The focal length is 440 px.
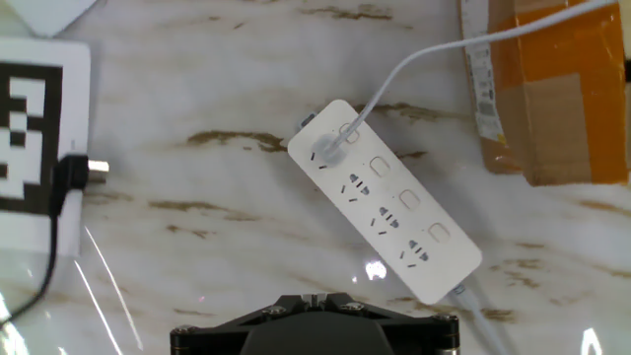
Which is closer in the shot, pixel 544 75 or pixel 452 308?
pixel 544 75

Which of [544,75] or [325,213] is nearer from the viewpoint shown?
[544,75]

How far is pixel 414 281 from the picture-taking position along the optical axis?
43.0 cm

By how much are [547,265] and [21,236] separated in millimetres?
537

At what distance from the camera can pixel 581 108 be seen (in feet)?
0.978

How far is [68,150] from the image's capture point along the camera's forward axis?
0.443m

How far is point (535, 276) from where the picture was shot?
0.461 m

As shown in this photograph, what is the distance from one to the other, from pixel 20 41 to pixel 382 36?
1.166ft

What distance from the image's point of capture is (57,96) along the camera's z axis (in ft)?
1.440

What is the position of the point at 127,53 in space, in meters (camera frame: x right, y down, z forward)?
(-0.189, -0.128, 0.441)

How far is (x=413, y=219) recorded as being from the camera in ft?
1.397

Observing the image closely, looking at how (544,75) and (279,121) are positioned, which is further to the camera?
(279,121)

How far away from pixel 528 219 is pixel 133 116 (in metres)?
0.412

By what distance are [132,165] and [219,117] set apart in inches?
3.92

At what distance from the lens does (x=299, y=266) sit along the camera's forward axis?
1.506ft

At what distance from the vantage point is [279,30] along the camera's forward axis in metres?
0.440

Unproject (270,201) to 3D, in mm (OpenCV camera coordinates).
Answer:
(-50, 18, 454)

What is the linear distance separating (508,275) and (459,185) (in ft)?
0.348

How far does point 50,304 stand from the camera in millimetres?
459

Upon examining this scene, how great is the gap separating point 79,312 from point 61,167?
0.506 ft

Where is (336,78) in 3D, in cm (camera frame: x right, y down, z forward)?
(1.7, -10.5, 44.4)
